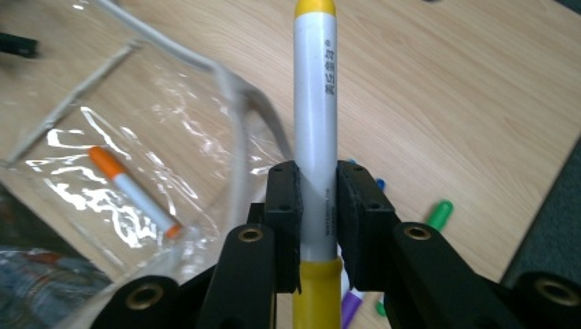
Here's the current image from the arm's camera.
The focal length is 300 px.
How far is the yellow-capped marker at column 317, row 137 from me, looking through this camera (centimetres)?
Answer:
10.4 centimetres
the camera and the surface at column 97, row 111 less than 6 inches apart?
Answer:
no
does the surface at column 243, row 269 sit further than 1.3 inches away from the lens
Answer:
yes
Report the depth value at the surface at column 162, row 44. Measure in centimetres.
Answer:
36.3 centimetres
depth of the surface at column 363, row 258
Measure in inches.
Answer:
3.1 inches
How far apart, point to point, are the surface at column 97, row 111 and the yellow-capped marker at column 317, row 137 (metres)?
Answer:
0.332 metres
